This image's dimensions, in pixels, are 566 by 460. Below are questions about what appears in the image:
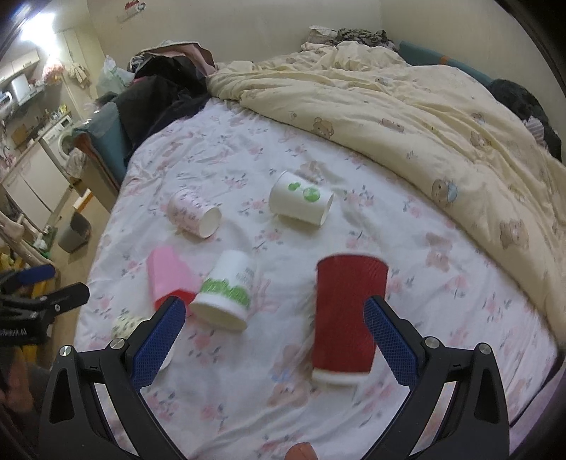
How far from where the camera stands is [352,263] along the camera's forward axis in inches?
8.05

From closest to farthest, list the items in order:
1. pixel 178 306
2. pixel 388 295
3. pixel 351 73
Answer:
1. pixel 178 306
2. pixel 388 295
3. pixel 351 73

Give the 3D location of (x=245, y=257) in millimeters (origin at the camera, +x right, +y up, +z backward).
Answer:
(-35, -27, -266)

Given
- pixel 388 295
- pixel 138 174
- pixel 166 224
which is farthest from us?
pixel 138 174

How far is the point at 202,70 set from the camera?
86.7 cm

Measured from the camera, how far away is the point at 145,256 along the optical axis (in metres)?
0.338

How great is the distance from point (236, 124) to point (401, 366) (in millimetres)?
638

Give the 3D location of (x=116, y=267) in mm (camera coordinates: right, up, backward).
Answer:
(-286, -58, -316)

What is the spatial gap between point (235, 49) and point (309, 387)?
1508 mm

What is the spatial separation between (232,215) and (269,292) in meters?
0.153

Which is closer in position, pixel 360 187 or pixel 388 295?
pixel 388 295

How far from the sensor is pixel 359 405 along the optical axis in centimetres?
16.8

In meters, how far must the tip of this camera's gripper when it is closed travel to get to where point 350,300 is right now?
0.100

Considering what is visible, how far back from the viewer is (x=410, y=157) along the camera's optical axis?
0.304m

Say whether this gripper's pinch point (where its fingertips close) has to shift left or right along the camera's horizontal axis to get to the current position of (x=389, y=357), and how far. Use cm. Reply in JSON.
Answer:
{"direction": "right", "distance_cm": 5.0}

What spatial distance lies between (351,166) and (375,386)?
36.2 cm

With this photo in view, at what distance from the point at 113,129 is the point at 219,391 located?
26.18 inches

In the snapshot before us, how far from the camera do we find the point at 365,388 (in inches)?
7.04

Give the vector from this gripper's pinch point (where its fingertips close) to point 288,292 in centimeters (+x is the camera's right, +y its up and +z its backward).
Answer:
(1.7, -3.7, -14.4)

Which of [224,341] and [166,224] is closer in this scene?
[224,341]

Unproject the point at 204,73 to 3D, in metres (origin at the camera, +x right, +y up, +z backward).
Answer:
(-0.373, 0.862, -0.877)

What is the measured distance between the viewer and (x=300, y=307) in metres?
0.259

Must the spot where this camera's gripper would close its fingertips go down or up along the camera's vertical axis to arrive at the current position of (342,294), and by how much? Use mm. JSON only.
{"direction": "down", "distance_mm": 20}

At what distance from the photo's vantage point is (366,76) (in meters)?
0.568

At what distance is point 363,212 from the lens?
0.319 m

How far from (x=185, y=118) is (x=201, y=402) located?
2.618 ft
